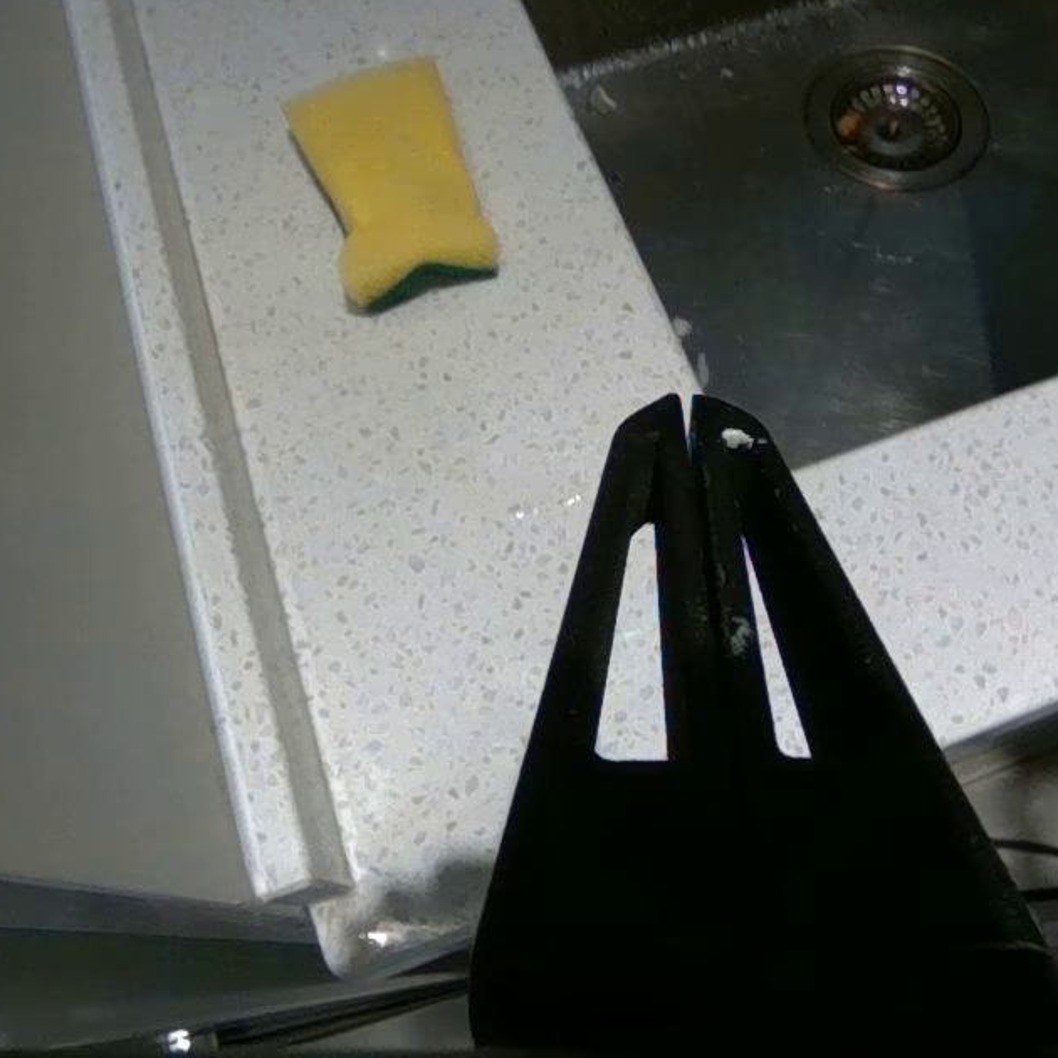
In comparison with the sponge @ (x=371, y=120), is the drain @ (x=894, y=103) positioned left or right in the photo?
right
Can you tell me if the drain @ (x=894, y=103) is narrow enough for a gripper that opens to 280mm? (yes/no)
yes
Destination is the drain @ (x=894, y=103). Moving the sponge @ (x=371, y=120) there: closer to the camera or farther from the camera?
farther
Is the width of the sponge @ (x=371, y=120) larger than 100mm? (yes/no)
no
